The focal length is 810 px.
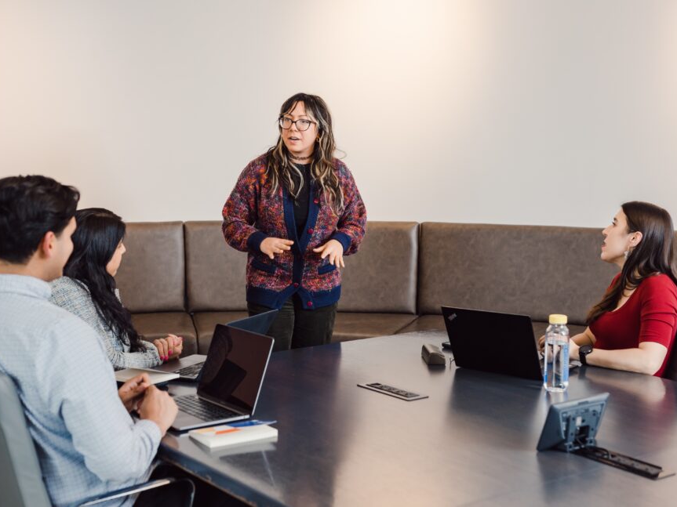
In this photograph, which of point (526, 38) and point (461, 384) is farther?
point (526, 38)

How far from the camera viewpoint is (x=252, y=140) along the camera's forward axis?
5.02m

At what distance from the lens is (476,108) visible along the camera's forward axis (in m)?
4.89

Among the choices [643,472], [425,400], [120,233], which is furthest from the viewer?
[120,233]

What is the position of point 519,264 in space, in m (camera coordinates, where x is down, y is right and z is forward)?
(0.06, 1.02, 4.55)

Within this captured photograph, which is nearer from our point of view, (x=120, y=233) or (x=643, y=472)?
(x=643, y=472)

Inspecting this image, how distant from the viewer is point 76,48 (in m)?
4.72

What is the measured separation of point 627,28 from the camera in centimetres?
455

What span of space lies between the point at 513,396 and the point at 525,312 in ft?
7.83

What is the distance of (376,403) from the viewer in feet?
7.11

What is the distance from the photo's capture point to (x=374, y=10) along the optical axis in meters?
4.96

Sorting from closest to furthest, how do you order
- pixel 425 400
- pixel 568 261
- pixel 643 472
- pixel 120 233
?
1. pixel 643 472
2. pixel 425 400
3. pixel 120 233
4. pixel 568 261

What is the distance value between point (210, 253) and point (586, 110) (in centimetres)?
233

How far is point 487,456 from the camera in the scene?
1.75 meters

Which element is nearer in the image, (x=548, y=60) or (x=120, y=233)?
(x=120, y=233)

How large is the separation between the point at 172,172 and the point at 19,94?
0.95 m

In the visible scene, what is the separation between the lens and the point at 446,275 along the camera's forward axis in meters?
4.70

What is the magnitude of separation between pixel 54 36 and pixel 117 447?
3649 mm

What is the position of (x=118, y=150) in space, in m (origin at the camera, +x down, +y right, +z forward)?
(-0.61, -1.30, 4.85)

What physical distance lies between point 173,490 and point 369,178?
3352mm

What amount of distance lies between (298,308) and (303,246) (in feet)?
0.82

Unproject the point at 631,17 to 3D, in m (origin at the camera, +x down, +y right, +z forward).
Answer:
(-1.32, 1.64, 4.54)

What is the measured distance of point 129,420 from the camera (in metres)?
1.72
